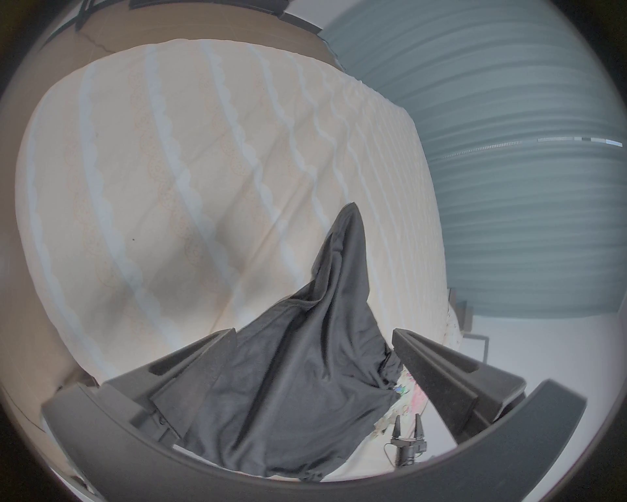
Pixel (467, 213) is it farther from camera than pixel (271, 267)? Reply YES or NO. YES.
Pixel (320, 144) is it farther from camera than pixel (195, 226)? Reply YES or NO. YES.
Pixel (386, 265) is it farther from camera than pixel (345, 398)? Reply YES or NO. YES.
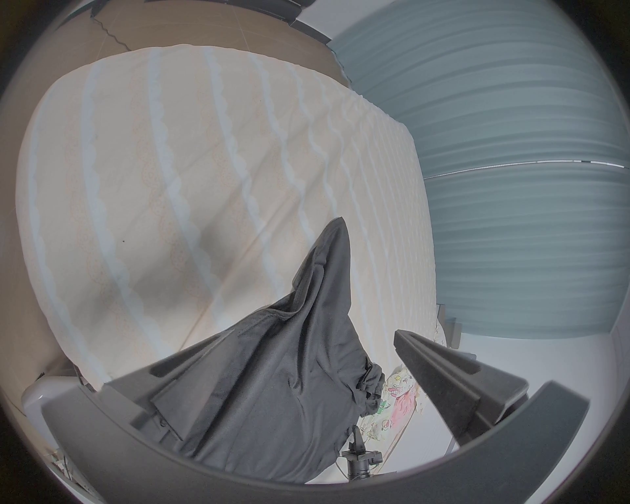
Pixel (265, 124) is it farther from camera than pixel (185, 136)? Reply YES or NO. YES.
Pixel (430, 285) is it farther from camera than pixel (285, 108)? Reply YES or NO. YES.
Pixel (174, 155) is it farther from camera than pixel (250, 196)? Reply YES or NO. NO.
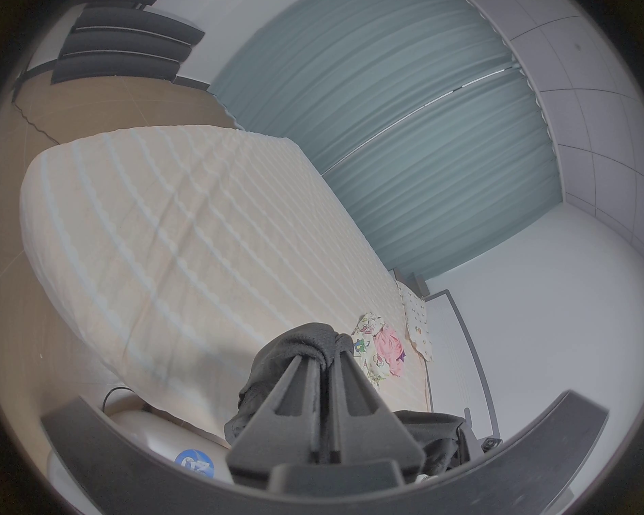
Pixel (459, 360) is it farther from camera than pixel (374, 191)? Reply YES or NO. NO.
Pixel (481, 314) is it farther from camera than pixel (210, 191)? Reply YES or NO. YES.
Pixel (193, 342) is it farther from camera than pixel (349, 220)? Reply YES or NO. NO.
